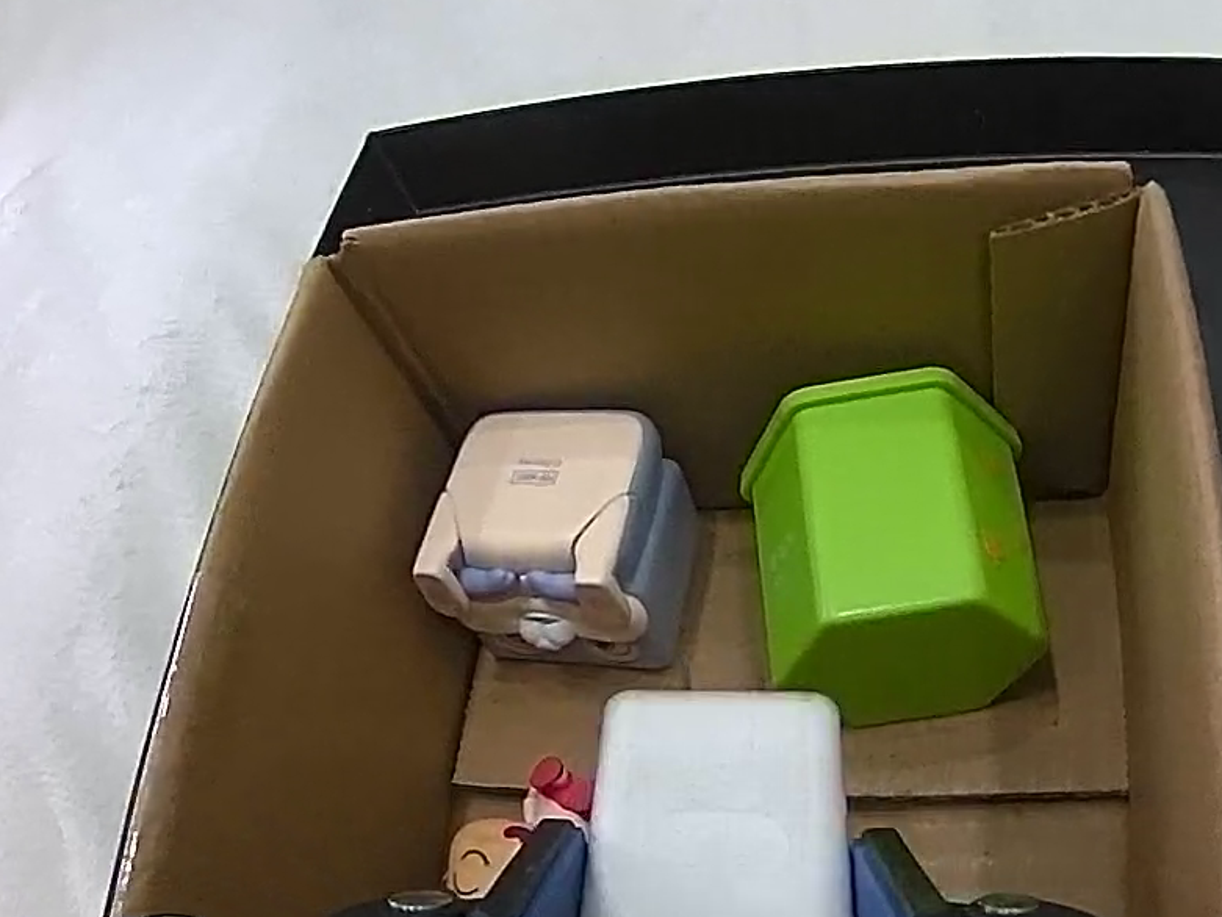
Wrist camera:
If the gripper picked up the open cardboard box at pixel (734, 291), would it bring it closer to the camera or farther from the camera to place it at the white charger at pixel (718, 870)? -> closer
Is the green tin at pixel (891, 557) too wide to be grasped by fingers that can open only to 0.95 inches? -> yes
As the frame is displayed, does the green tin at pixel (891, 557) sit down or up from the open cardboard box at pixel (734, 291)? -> down
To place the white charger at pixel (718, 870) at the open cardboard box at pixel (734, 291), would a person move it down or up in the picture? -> up
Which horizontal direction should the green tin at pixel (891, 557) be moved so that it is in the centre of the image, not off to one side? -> left
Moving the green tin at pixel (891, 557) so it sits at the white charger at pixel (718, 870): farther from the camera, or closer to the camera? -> closer
